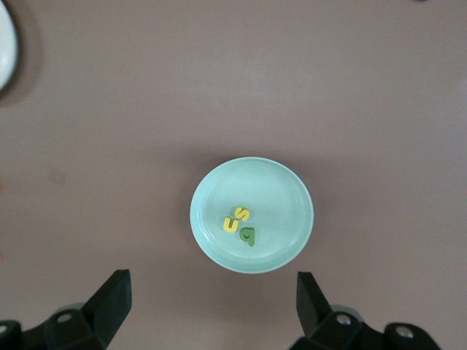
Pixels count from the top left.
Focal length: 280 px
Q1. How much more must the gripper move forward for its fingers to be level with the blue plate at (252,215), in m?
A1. 0.304 metres

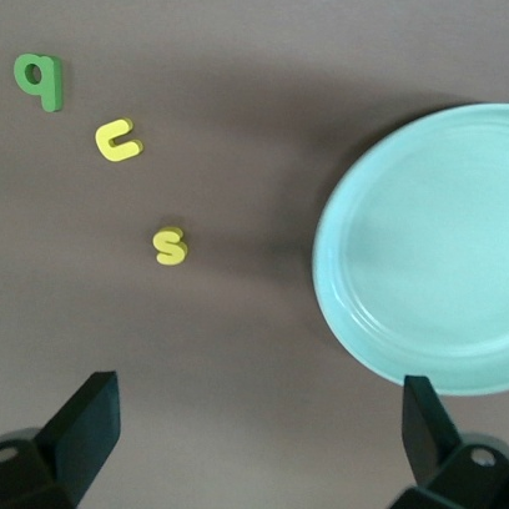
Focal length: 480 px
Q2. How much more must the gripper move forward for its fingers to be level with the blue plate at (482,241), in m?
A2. 0.152 metres

